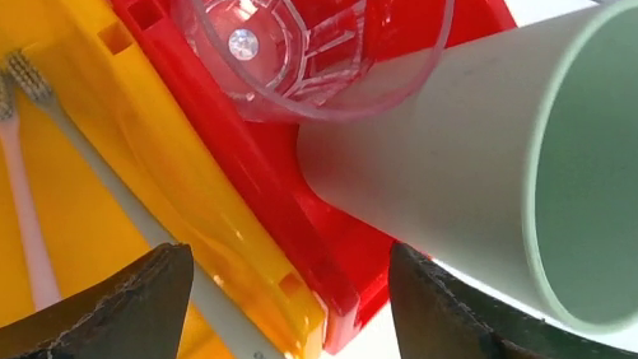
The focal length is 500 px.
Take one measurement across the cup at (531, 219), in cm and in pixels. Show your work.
Real span ≈ 7.7 cm
Edges: (481, 39), (559, 319)
Span in pixels = √((559 - 481)² + (319 - 39)²) = 291 px
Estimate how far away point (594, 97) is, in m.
0.15
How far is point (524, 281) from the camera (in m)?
0.12
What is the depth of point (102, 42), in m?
0.13
